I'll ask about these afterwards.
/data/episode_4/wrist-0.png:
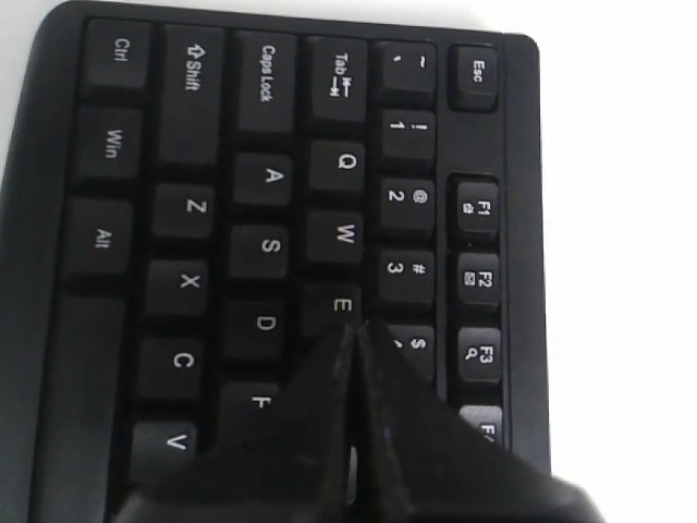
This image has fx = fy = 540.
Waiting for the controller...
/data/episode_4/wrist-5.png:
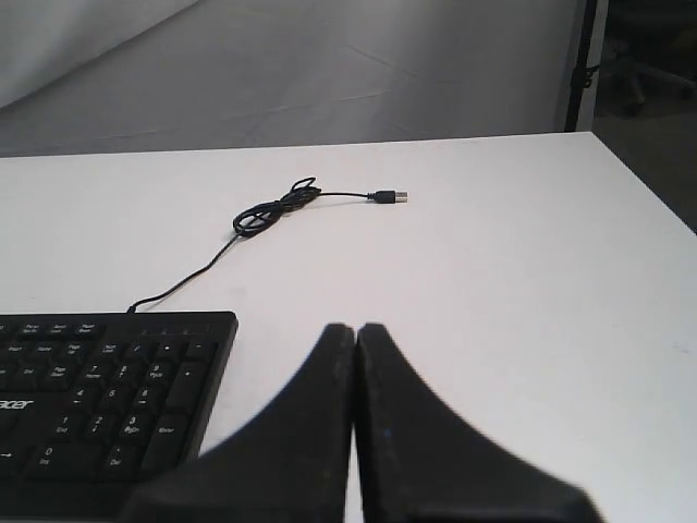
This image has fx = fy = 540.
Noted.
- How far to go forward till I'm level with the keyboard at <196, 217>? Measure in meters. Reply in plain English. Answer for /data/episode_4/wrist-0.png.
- For the fingertips to be even with the keyboard at <196, 217>, the arm must advance 0.027 m.
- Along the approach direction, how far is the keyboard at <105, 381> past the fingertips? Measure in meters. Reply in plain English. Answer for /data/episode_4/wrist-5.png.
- For the fingertips to be even with the keyboard at <105, 381>, the arm must advance 0.179 m.
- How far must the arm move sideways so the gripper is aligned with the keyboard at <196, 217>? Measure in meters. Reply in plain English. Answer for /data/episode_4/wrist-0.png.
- Seen from the wrist camera, the keyboard at <196, 217> is offset from the fingertips by 0.039 m left.
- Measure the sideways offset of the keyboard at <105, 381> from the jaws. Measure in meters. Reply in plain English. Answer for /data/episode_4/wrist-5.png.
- The lateral offset of the keyboard at <105, 381> from the gripper fingertips is 0.147 m left.
